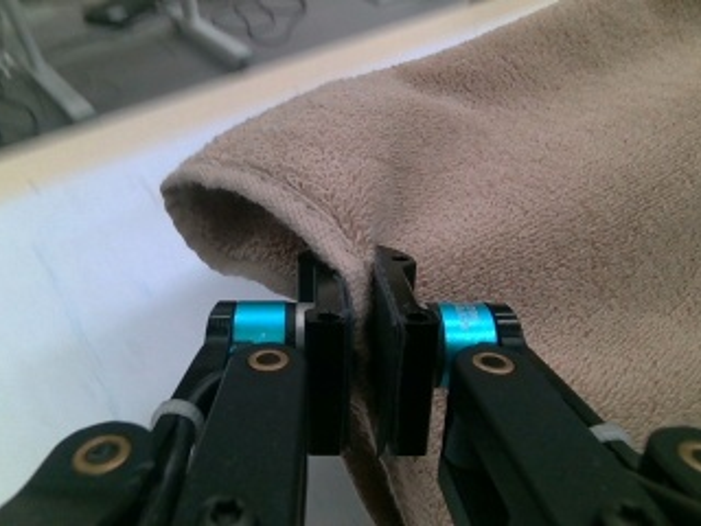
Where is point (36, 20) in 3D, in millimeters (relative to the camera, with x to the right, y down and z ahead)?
(-1197, -924, 1695)

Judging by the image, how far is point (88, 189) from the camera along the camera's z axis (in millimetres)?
280

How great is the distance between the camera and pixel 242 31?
1.731 metres

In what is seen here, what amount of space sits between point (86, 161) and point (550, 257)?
0.926 ft

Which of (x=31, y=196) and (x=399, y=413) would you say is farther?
(x=31, y=196)

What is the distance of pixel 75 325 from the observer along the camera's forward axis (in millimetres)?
217

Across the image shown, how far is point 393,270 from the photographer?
0.097 m

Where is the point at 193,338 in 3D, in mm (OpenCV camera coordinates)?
(-74, 36, 218)

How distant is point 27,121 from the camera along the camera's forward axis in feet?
4.258

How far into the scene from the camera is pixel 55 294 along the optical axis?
0.228m

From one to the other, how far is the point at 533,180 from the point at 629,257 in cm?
4.3

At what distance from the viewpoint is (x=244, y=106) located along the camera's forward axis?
1.154ft

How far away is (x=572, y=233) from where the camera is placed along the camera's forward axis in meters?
0.170

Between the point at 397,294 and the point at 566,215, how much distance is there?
10.7 cm

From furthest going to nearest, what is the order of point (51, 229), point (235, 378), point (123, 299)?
1. point (51, 229)
2. point (123, 299)
3. point (235, 378)

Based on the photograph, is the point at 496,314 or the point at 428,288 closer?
the point at 496,314

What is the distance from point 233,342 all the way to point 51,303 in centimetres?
19.0
